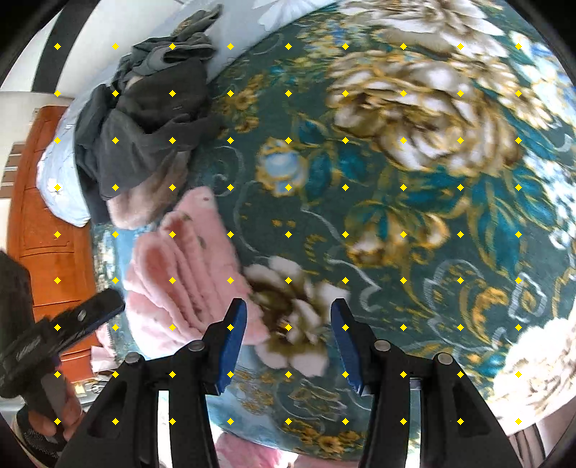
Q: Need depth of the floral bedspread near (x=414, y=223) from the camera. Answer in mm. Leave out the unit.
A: 183
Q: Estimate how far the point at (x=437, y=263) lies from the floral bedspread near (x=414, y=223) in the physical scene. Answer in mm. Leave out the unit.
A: 44
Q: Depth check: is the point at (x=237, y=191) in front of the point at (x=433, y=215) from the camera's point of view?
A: nope
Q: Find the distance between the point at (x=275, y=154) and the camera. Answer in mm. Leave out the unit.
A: 254
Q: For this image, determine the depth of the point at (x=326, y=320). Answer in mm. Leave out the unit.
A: 234
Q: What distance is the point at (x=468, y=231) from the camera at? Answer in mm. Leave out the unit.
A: 156
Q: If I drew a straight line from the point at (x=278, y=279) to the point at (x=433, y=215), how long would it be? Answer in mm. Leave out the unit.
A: 183
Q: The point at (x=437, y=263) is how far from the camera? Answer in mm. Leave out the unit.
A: 173
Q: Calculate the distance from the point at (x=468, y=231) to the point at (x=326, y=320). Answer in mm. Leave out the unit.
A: 176
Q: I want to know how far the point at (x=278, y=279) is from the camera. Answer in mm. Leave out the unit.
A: 260
